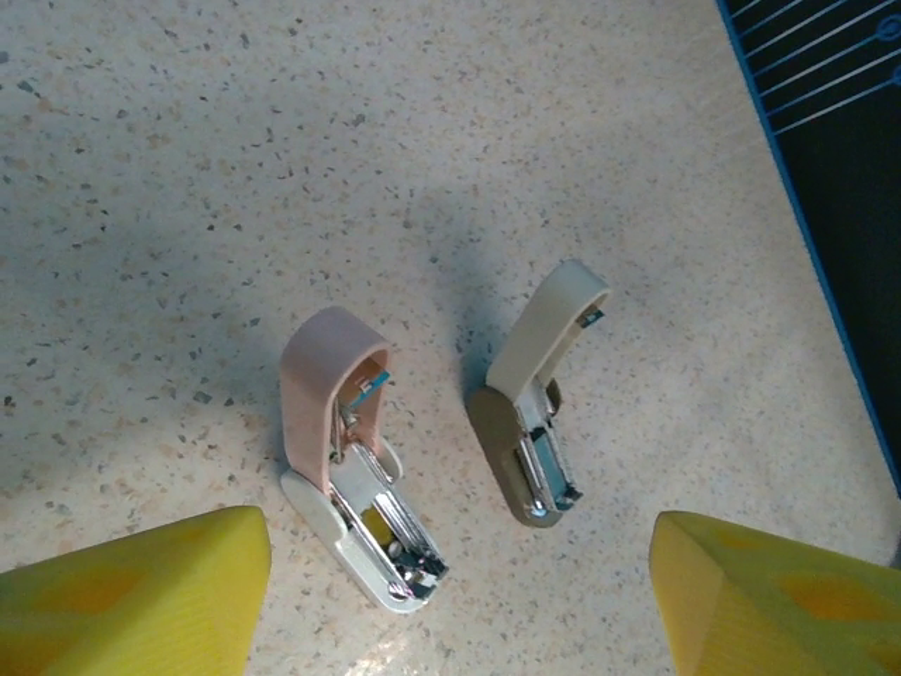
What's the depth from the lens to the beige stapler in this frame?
around 211 millimetres
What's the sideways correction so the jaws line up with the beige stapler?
right 33 millimetres
